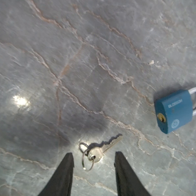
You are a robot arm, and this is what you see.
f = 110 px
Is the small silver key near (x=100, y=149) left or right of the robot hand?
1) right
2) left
1
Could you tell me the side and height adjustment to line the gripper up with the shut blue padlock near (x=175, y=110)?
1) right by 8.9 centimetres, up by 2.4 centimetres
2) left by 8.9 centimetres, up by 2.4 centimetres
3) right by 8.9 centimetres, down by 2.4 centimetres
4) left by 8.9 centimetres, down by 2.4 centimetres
1
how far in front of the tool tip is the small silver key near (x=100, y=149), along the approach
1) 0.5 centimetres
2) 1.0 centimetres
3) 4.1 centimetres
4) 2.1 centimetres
4
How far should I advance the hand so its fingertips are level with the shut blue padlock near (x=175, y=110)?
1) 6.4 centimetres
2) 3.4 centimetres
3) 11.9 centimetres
2
